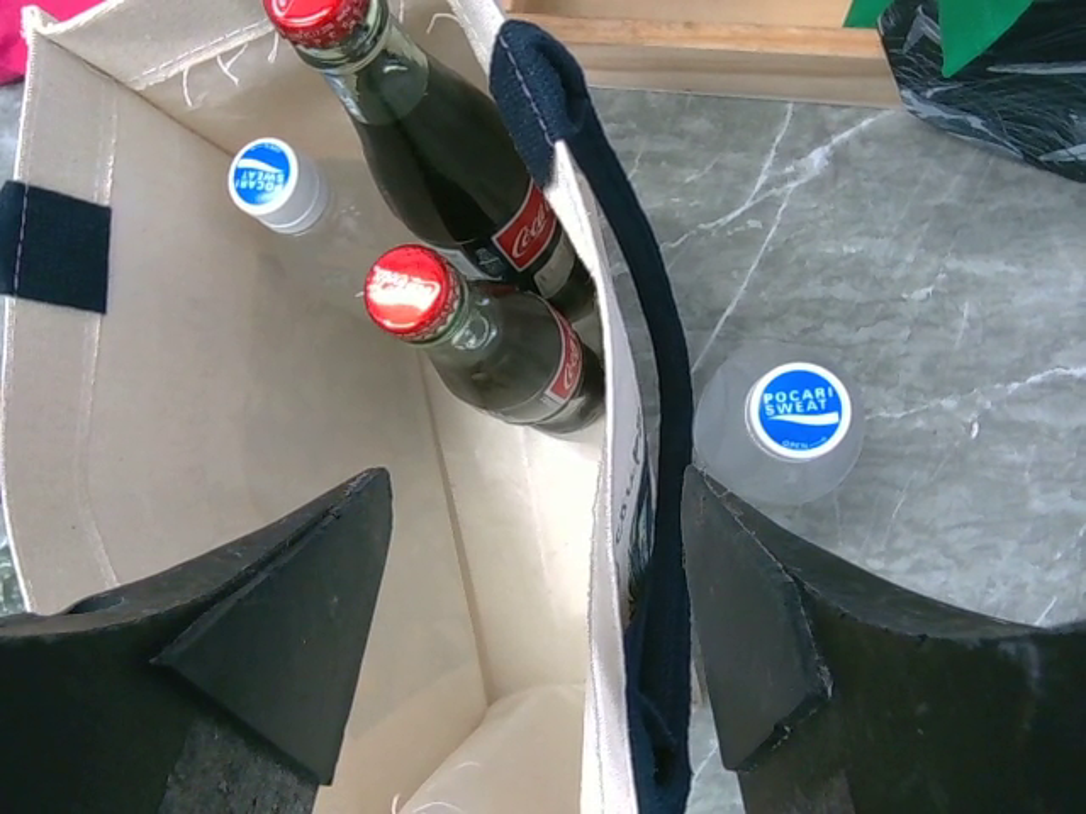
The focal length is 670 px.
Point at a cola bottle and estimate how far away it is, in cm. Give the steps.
Location: (511, 356)
Opposite edges: (460, 398), (510, 287)
Apparent size = sqrt((510 - 460)^2 + (398 - 287)^2) = 122 px
Actual size ≈ 4.9 cm
Distance from the camera = focal length * actual size / apparent size = 670 * 4.9 / 122 = 26.9 cm
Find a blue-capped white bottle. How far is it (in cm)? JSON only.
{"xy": [778, 423], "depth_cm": 20.2}
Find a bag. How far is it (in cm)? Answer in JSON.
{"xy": [194, 389], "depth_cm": 27.1}
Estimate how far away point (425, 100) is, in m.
0.205
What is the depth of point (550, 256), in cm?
32.2
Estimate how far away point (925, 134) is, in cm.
40.0
